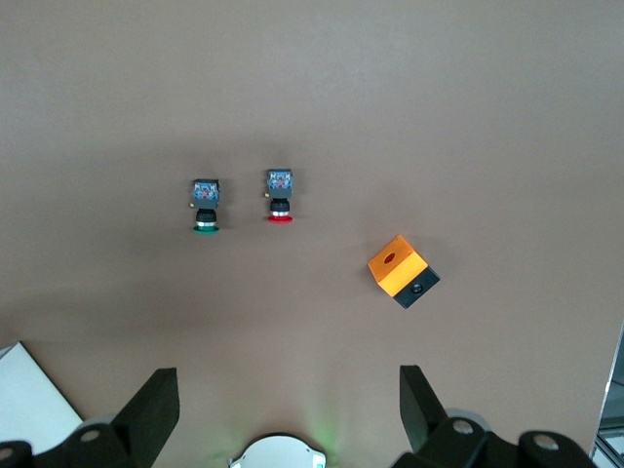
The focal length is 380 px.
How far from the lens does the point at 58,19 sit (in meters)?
0.473

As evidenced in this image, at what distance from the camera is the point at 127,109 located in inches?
20.27

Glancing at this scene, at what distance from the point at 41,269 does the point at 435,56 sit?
26.31 inches

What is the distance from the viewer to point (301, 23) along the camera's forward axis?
1.626 ft

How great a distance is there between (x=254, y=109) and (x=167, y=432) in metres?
0.466

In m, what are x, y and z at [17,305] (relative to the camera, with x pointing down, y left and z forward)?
(0.112, 0.475, 0.597)

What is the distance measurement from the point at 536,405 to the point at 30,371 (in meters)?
0.937

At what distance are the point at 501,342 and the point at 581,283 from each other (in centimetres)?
17.5

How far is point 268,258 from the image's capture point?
60.7 cm

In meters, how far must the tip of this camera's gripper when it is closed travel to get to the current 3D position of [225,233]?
0.446

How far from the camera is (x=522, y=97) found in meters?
0.549

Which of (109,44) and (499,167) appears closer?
(109,44)

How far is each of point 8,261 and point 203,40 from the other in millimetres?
446

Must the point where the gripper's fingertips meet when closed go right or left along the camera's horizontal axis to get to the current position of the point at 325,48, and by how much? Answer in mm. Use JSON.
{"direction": "right", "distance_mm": 25}

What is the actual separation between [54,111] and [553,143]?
28.58 inches

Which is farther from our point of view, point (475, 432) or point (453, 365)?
point (453, 365)

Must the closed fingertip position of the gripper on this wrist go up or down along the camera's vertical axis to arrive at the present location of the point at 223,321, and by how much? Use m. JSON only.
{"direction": "down", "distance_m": 0.085}

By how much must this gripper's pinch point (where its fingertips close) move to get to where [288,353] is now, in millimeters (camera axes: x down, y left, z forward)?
(150, 36, 508)

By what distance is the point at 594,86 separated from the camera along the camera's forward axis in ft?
1.804

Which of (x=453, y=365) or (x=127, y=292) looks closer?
(x=127, y=292)

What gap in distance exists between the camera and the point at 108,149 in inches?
20.89

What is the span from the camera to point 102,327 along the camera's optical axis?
2.042 ft

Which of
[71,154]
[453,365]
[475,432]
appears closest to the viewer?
[475,432]

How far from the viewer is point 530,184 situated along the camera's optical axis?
0.596 metres

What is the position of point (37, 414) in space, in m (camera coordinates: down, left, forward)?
(0.284, 0.438, 0.592)

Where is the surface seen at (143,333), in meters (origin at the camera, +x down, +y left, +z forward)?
(0.166, 0.288, 0.633)

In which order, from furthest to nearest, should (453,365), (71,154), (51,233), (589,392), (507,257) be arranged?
(589,392) → (453,365) → (507,257) → (51,233) → (71,154)
